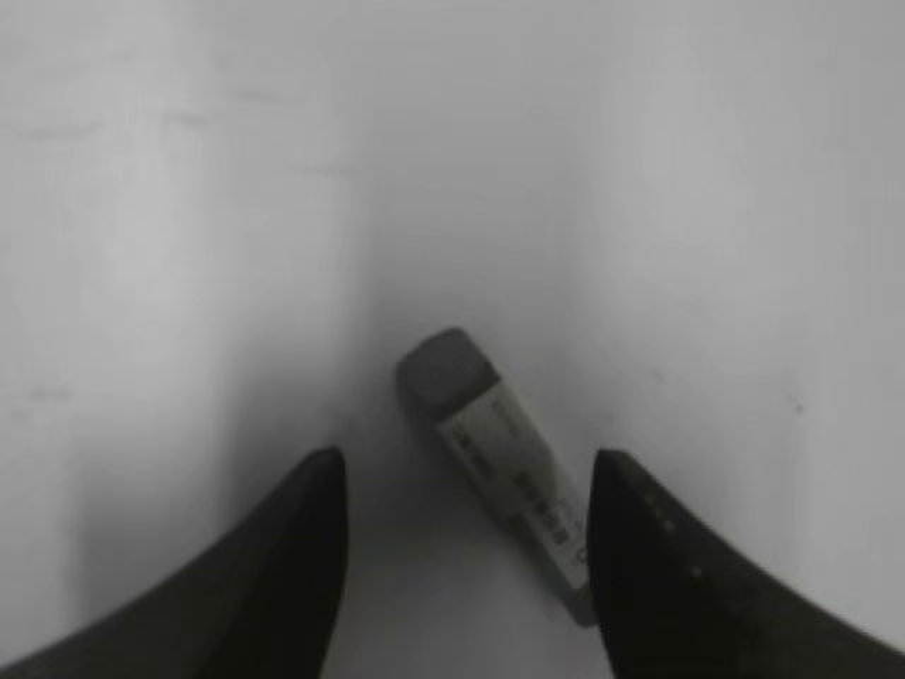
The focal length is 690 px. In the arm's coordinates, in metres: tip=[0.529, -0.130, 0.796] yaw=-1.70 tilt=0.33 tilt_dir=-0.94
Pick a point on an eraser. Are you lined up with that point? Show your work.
Eraser: at (498, 468)
Spot straight below the gripper: (439, 471)
Offset right in the picture: about 0.008 m
Offset up in the picture: about 0.005 m
Picture right, in the arm's axes = (cos(yaw), sin(yaw)) = (cos(-1.70), sin(-1.70)) = (-0.129, -0.992)
Picture up, in the arm's axes = (-sin(yaw), cos(yaw)) = (0.992, -0.129)
Move = offset right * picture right + offset up * picture up = 0.008 * (-0.129, -0.992) + 0.005 * (0.992, -0.129) = (0.004, -0.009) m
New position = tip + move = (0.529, -0.130) + (0.004, -0.009) = (0.533, -0.139) m
Distance to move = sqrt(0.004^2 + (-0.009)^2) = 0.010 m
Lined up (within 0.02 m)? 0.010 < 0.02, so yes
